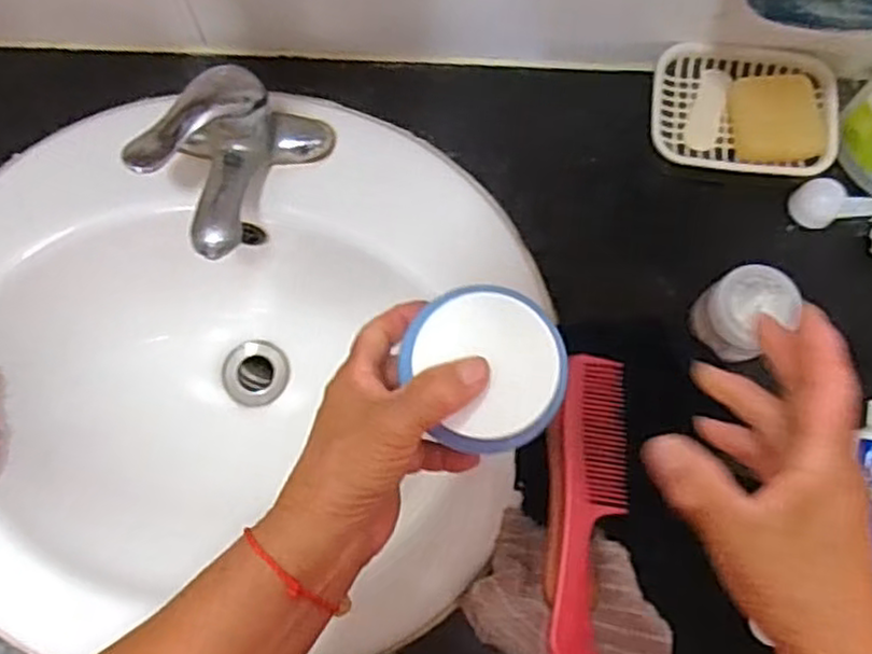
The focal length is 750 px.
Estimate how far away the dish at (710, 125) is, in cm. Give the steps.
Endpoints: (651, 101), (839, 118)
True size ~ 14.7 cm
Size in the image = sqrt((839 - 651)**2 + (118 - 101)**2) = 189 px
Depth = focal length * true size / size in the image = 750 * 14.7 / 189 = 58.3 cm
